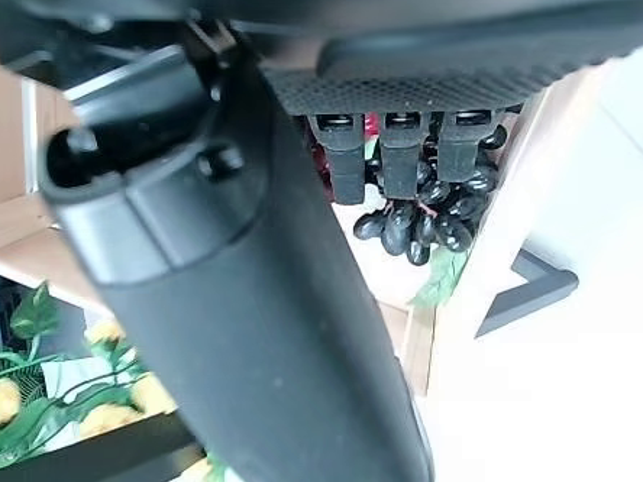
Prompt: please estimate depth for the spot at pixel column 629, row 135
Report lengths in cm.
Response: 52.6

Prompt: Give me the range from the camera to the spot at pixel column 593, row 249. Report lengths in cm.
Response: 57.2

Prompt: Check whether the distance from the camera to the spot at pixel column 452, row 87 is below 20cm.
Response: Yes.

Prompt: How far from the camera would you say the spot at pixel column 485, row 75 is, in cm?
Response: 6.7

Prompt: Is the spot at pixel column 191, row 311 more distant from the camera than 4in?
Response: No.

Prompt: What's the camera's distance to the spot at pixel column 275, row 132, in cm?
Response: 6.2

